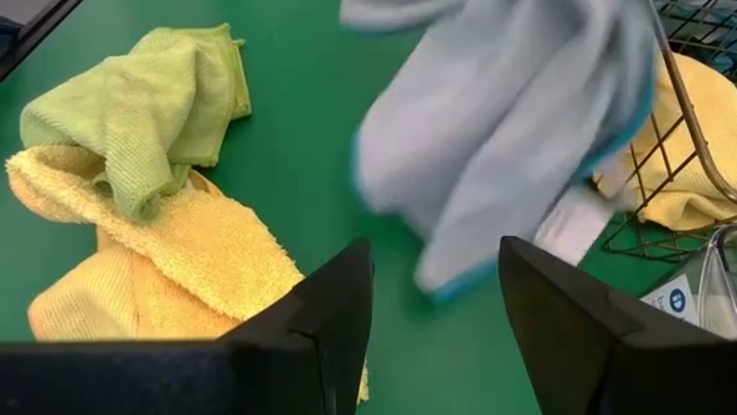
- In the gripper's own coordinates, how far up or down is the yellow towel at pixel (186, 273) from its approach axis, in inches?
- It's 2.4 in down in the gripper's frame.
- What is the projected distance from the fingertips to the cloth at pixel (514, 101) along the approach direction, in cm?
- 13.2 cm forward.
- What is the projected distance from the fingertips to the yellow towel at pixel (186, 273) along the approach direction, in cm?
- 9.3 cm forward.
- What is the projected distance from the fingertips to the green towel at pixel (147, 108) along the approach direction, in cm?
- 13.1 cm forward.
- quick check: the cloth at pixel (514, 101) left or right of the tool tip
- Right, judging by the image.
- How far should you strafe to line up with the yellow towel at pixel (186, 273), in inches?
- Probably 5.0 in to the left.
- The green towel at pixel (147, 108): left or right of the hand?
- The green towel at pixel (147, 108)? left.
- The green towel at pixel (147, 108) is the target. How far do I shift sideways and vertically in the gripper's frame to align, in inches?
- The gripper should go 6.0 in to the left and 0.9 in up.
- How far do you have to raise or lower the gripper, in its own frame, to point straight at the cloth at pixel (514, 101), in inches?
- The TCP, moving up or down in the end effector's frame to center on the cloth at pixel (514, 101), needs to go 1.0 in up.
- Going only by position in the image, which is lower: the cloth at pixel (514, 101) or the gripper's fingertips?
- The gripper's fingertips are lower in the image.
